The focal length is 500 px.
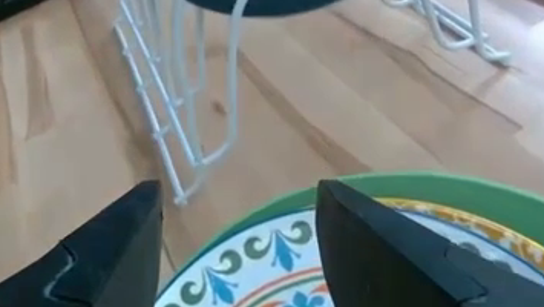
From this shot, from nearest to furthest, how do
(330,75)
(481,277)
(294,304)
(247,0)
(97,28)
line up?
(481,277), (294,304), (247,0), (330,75), (97,28)

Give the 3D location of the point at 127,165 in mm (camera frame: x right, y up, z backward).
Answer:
(-111, -9, -375)

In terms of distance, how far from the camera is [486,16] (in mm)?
405

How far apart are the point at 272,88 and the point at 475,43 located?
0.505 ft

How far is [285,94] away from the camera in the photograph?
39.4 centimetres

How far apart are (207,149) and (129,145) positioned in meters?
0.069

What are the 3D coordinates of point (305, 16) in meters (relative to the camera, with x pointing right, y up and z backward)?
(0.030, 0.126, -0.459)

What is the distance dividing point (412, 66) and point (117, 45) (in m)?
0.293

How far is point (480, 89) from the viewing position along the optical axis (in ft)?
1.160

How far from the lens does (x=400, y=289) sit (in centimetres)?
7.5

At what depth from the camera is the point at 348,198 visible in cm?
9.7

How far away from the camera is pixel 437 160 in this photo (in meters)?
0.322

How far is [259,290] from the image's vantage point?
9.73 inches

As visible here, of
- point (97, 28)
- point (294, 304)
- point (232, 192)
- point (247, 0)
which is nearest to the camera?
point (294, 304)

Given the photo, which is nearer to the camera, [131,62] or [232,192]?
[232,192]

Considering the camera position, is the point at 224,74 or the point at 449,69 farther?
the point at 224,74

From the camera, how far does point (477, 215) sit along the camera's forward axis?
0.251m

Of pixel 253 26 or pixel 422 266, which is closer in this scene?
pixel 422 266

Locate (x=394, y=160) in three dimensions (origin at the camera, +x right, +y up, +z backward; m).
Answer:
(0.076, -0.004, -0.328)

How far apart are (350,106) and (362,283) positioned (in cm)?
29.0

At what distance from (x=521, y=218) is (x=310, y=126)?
6.09 inches

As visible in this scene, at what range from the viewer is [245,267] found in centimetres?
25.3
